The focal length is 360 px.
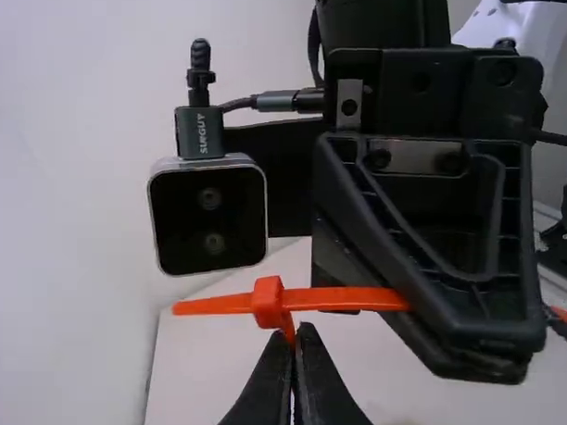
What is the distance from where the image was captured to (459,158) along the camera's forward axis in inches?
4.37

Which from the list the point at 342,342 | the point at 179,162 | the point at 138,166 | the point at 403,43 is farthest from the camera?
the point at 138,166

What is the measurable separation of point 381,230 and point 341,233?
25 mm

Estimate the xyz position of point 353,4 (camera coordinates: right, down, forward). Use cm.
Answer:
(3.4, -10.2, 17.4)

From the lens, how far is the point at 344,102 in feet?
0.433

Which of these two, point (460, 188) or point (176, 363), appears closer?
point (460, 188)

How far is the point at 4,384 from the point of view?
457 millimetres

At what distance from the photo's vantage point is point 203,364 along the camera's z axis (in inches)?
27.44

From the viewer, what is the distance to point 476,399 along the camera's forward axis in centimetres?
42.9

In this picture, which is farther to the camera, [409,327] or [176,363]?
[176,363]

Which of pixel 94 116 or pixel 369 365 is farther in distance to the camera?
pixel 94 116

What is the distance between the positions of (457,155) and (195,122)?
0.295ft

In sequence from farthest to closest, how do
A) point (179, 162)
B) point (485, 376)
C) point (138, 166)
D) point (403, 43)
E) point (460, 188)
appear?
point (138, 166) > point (403, 43) > point (179, 162) > point (460, 188) > point (485, 376)

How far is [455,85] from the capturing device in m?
0.117

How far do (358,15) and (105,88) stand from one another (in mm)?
691

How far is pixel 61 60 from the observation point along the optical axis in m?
0.689

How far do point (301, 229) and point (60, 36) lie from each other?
29.59 inches

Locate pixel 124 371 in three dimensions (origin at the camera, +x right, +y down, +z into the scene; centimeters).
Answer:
(-30.3, 30.4, 69.2)

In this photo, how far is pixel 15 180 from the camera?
674 millimetres

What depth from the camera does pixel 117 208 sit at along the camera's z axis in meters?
0.814

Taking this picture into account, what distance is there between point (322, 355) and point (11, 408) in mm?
550

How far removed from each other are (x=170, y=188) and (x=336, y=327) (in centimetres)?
55.8

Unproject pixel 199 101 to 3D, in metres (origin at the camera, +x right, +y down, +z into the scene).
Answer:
(-0.030, -0.040, 0.132)
